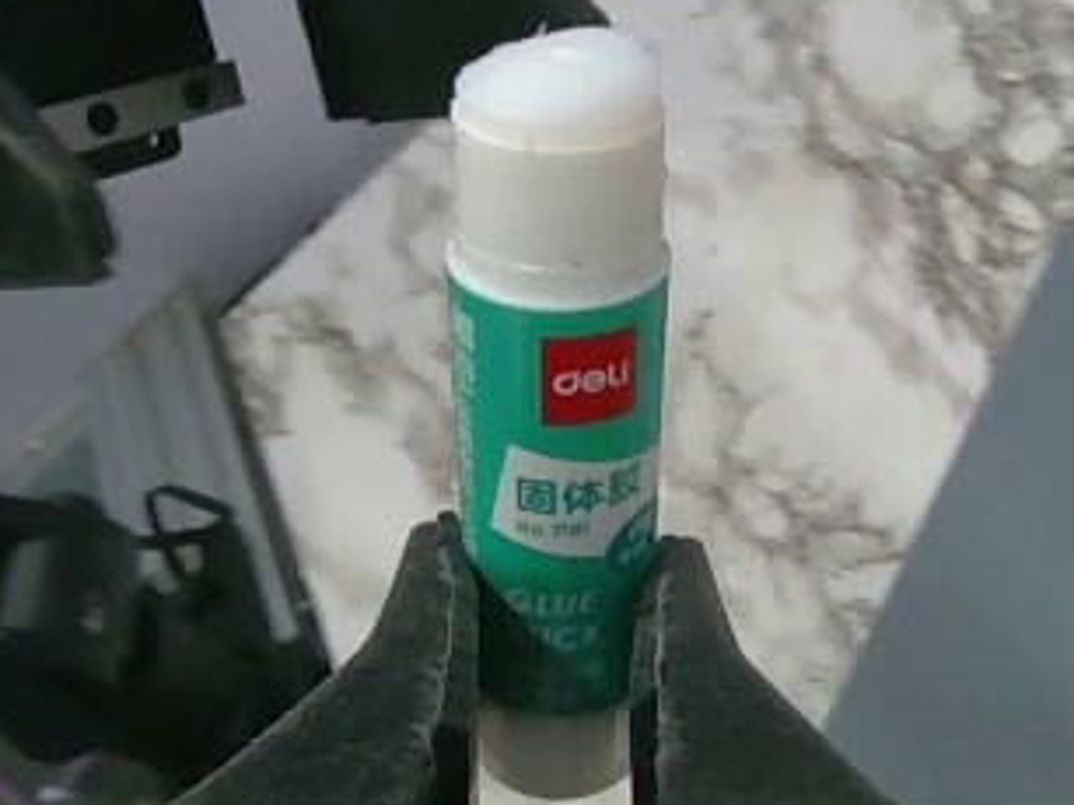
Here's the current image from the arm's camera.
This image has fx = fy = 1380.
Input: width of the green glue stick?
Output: 18 mm wide.
